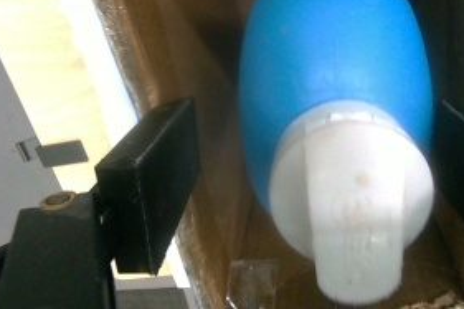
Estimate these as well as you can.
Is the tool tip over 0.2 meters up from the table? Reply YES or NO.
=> NO
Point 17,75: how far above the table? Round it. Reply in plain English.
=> Its height is 0.00 meters.
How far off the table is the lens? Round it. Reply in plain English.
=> The camera is at 0.26 meters.
